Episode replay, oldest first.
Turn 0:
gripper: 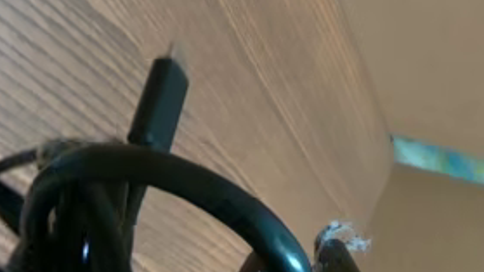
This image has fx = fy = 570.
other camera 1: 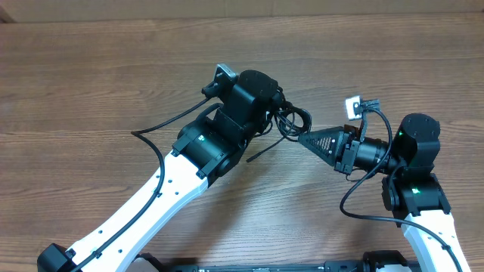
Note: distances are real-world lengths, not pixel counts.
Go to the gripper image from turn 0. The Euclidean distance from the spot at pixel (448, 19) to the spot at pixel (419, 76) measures 13.7 cm.
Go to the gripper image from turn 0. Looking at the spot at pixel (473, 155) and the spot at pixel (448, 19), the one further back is the spot at pixel (473, 155).
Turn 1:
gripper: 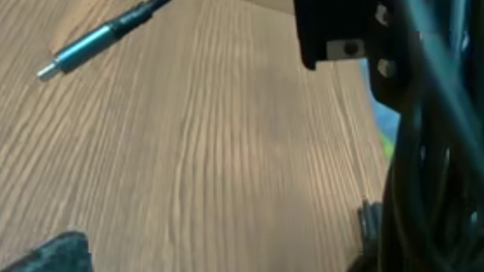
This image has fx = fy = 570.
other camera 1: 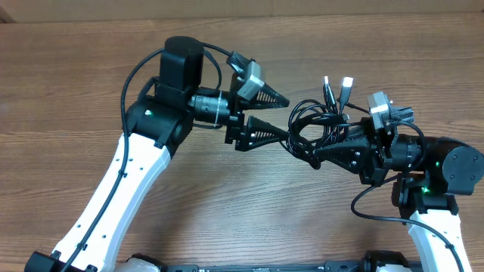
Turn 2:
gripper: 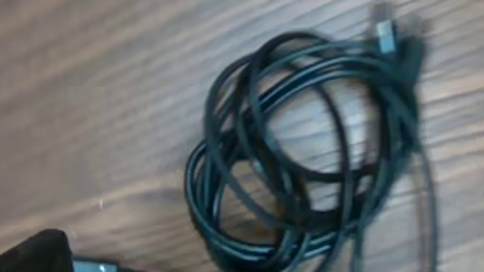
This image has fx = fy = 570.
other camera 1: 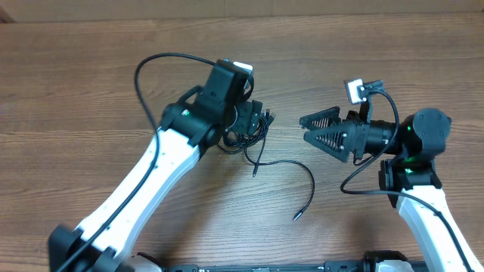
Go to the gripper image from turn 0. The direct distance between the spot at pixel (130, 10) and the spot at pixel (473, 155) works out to 61.4 cm.
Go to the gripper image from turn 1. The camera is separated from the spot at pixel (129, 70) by 68.9 cm.
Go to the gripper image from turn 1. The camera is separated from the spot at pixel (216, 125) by 66.3 cm.
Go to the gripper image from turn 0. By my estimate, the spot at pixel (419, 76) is 73.4 cm from the camera.
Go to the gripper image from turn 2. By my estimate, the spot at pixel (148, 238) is 29.8 cm from the camera.
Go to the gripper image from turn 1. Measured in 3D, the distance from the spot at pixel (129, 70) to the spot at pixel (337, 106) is 27.6 cm.
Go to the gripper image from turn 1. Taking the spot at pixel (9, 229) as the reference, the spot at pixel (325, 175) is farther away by 15.5 cm.
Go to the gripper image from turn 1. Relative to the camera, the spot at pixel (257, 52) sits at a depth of 79.5 cm.
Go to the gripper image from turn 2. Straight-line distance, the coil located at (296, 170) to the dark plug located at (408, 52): 8.4 cm.
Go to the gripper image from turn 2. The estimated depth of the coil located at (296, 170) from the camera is 28.2 cm.
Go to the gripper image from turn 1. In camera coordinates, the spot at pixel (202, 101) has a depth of 68.6 cm.
